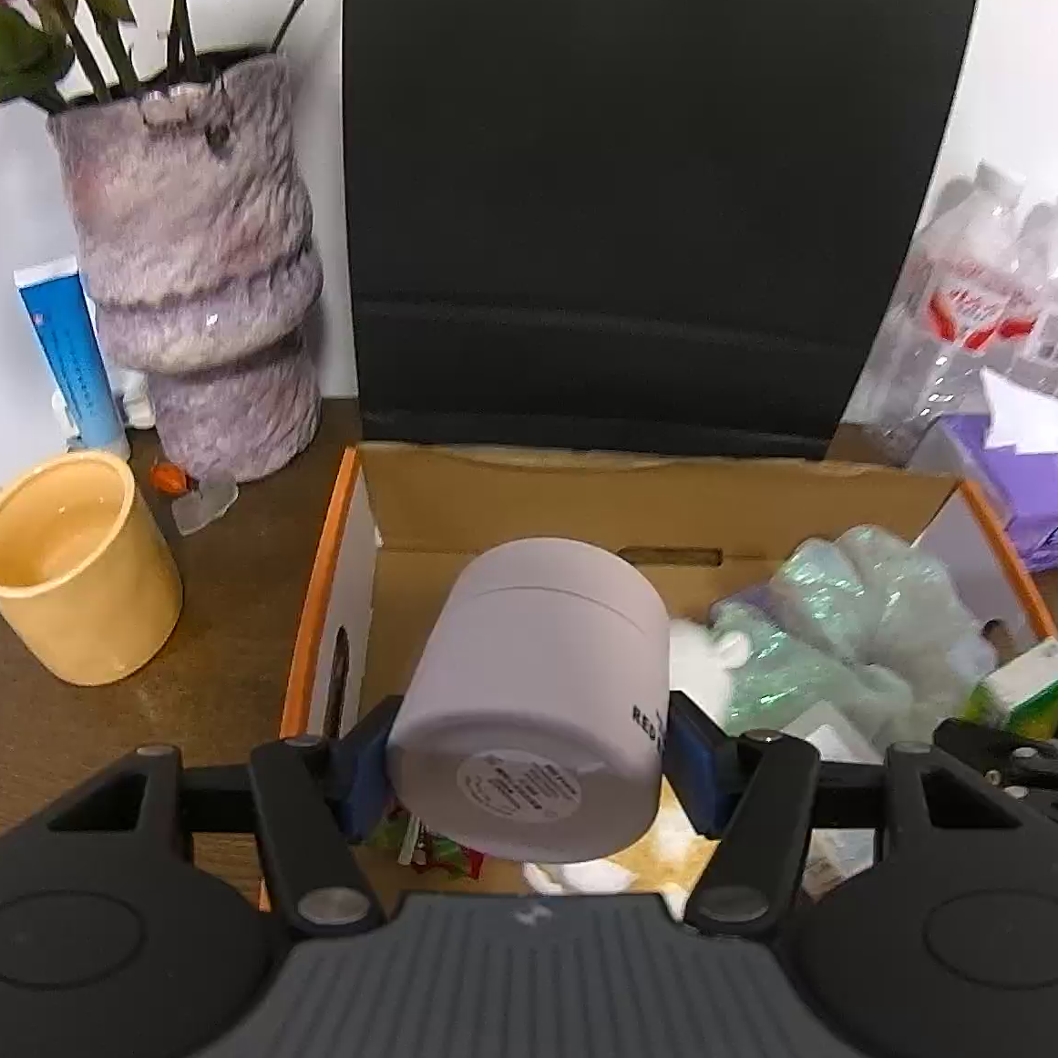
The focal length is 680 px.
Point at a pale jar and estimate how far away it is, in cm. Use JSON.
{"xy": [534, 703], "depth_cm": 11.0}
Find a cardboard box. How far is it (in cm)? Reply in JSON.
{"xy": [634, 494], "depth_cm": 32.9}
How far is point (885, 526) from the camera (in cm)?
34.9
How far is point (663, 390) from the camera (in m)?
0.328
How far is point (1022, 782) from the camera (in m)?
0.143
